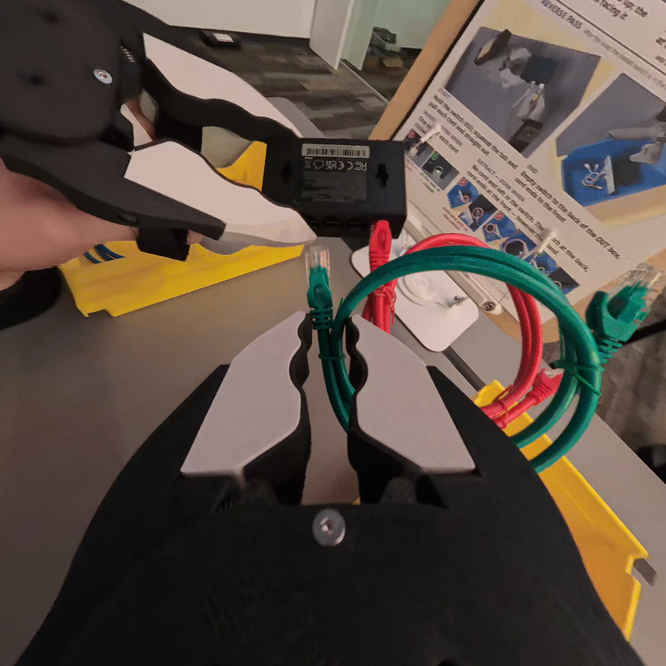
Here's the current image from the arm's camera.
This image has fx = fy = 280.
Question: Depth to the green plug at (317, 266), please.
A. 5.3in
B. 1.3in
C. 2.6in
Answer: A

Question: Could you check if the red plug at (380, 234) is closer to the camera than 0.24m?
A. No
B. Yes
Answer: B

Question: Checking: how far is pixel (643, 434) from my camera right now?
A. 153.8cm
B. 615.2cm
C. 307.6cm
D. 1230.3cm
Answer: A

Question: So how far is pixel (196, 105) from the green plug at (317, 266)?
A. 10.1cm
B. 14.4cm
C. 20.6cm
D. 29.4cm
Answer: A

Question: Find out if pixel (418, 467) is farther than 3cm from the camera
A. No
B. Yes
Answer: B

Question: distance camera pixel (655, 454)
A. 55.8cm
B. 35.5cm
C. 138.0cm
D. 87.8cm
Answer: C

